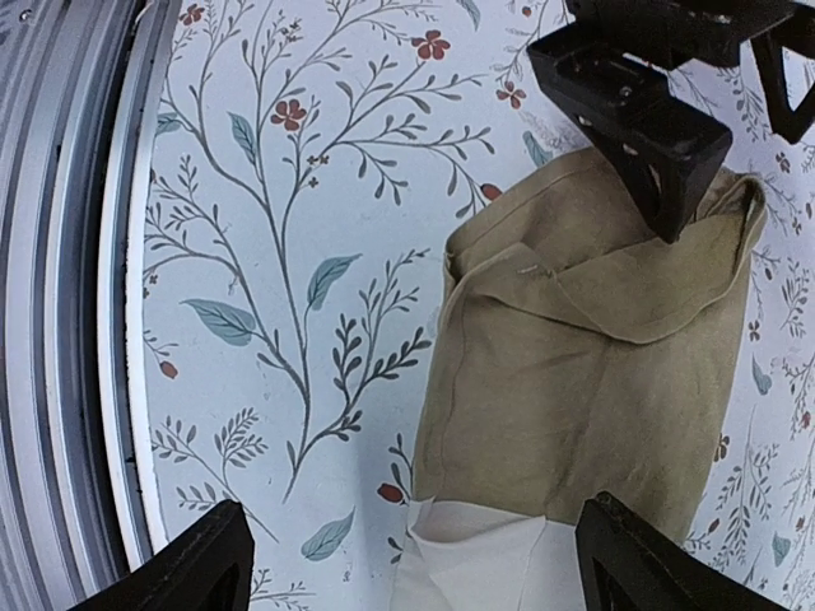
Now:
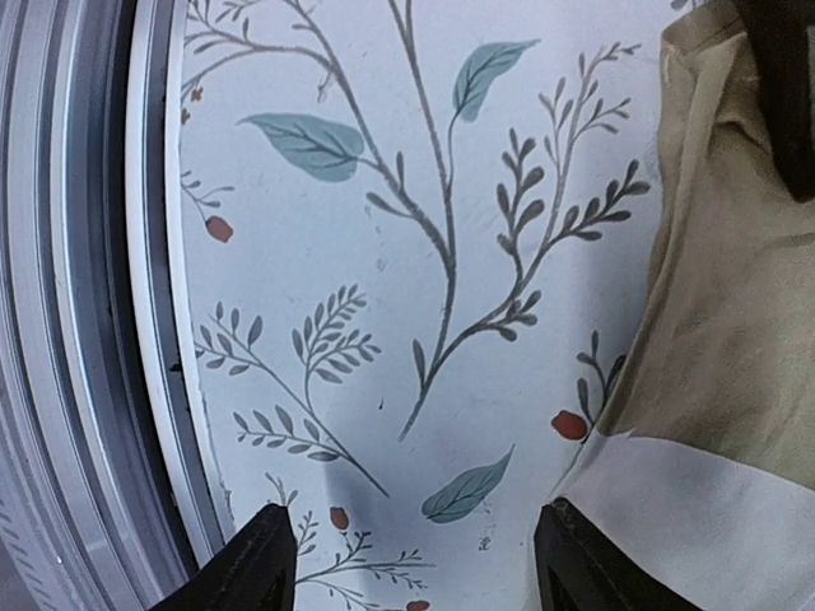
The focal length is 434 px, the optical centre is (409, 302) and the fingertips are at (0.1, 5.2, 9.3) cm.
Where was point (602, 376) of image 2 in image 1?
[407, 461]
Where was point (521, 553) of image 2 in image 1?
[374, 583]
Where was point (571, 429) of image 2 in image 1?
[391, 495]
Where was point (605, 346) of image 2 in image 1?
[406, 443]
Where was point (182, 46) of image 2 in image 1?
[142, 242]
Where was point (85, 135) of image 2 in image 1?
[70, 291]
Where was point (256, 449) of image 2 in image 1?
[191, 512]
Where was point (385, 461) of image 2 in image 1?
[274, 518]
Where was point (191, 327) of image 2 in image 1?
[149, 431]
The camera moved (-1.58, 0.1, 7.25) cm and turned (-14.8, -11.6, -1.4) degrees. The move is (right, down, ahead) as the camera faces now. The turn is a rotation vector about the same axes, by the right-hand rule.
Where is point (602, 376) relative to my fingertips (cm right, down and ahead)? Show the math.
In image 1: (407, 461)
Lens distortion: too large to triangulate
Depth by eye ≈ 10.1 cm
Right of the camera ≈ 4.9 cm
Down from the camera ≈ 1.9 cm
Offset = (right, down, depth) − fingertips = (4.9, 1.9, 10.1) − (0.1, 5.2, 9.3) = (4.8, -3.3, 0.8) cm
Between the fingers? no
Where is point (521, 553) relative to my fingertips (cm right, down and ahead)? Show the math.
In image 1: (374, 583)
Lens distortion: too large to triangulate
Depth by eye ≈ 11.2 cm
Right of the camera ≈ 3.3 cm
Down from the camera ≈ 7.5 cm
Offset = (right, down, depth) − fingertips = (3.3, 7.5, 11.2) − (0.1, 5.2, 9.3) = (3.2, 2.3, 1.9) cm
Between the fingers? no
